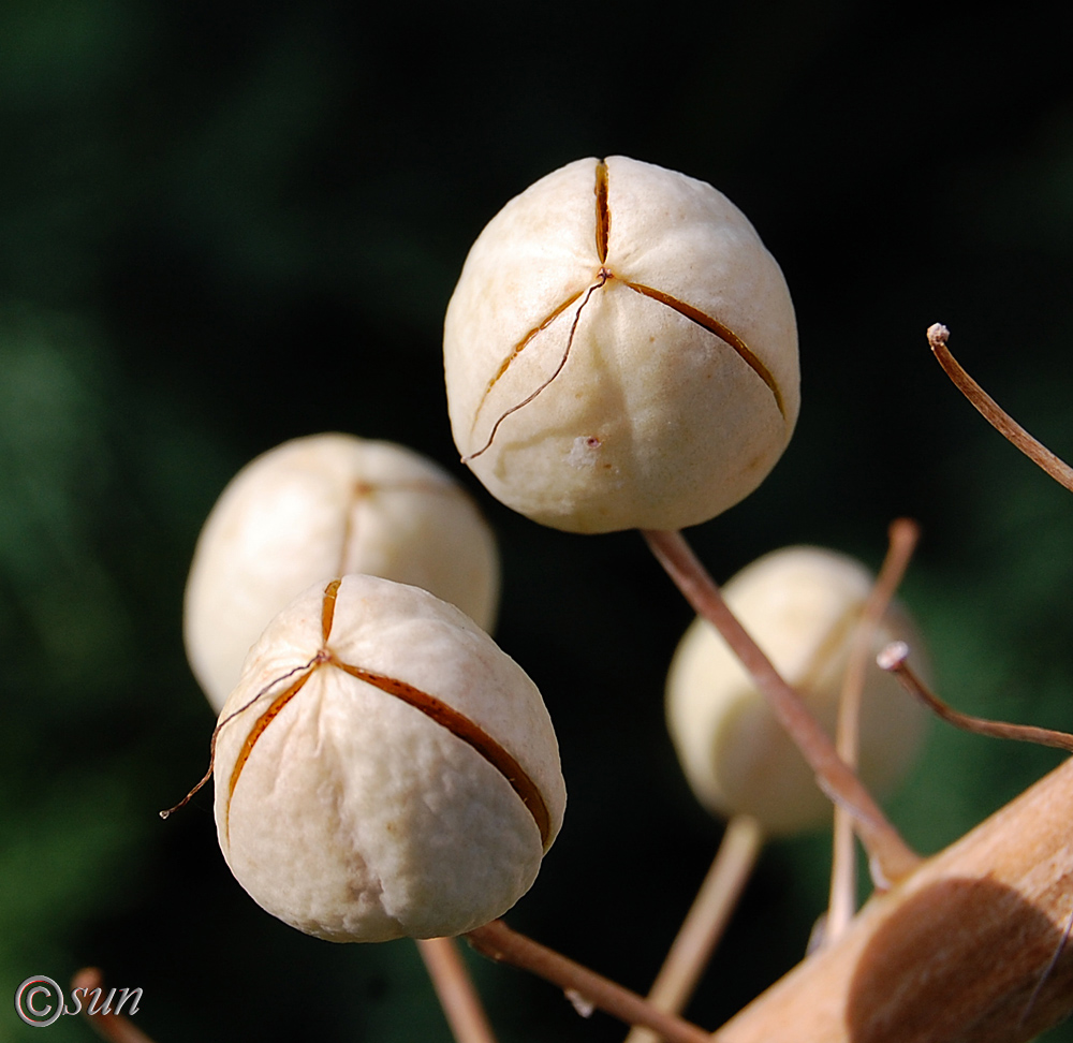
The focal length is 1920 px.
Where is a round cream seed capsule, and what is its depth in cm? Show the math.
Location: (620, 352)
Edges: (604, 162), (636, 526)
Apparent size = √((636 - 604)² + (526 - 162)²) = 365 px
Physical size ≈ 1.1 cm
Distance from the camera = focal length · physical size / apparent size = 1920 · 1.1 / 365 = 5.8 cm
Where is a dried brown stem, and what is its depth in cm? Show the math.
Location: (852, 718)
Edges: (826, 943), (897, 518)
Apparent size = √((897 - 826)² + (943 - 518)²) = 431 px
Physical size ≈ 1.7 cm
Distance from the camera = focal length · physical size / apparent size = 1920 · 1.7 / 431 = 7.6 cm
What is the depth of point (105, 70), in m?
0.094
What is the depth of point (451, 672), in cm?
5.3
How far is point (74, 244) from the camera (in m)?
0.095
